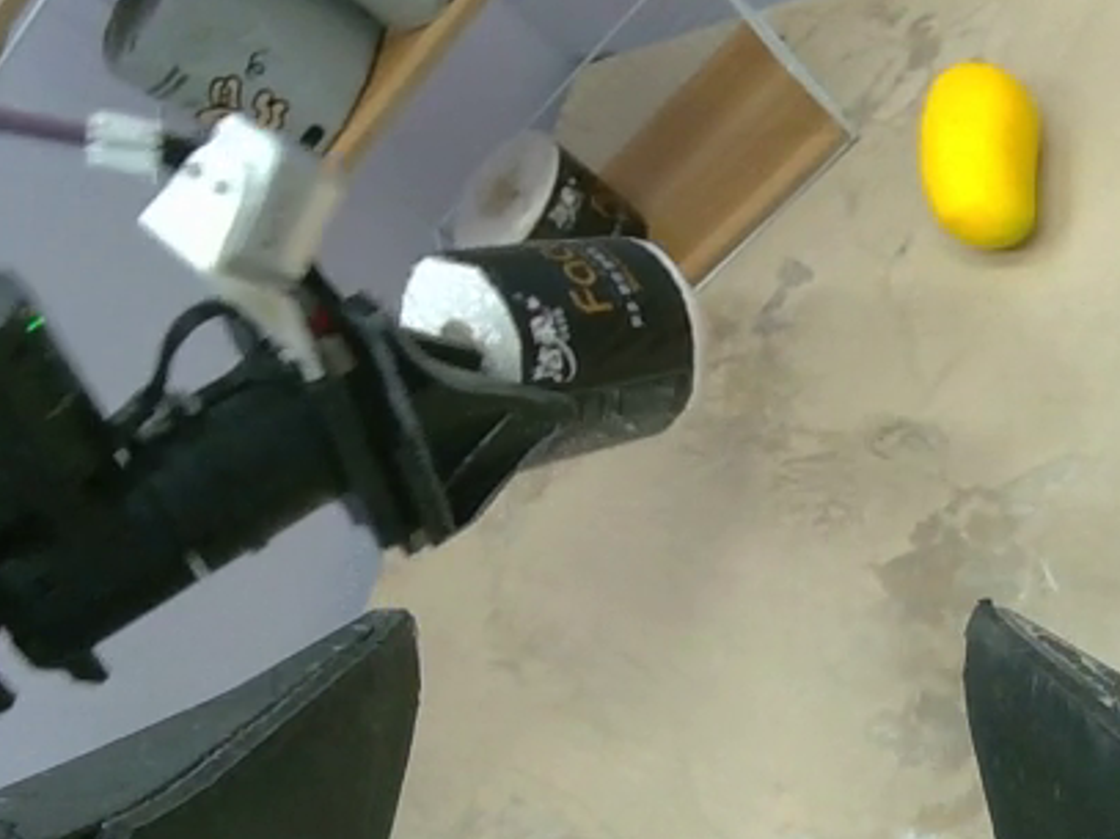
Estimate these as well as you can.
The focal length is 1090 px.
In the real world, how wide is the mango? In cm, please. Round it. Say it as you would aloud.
six centimetres

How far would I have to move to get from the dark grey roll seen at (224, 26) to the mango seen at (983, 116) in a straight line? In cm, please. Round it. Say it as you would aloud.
forty-one centimetres

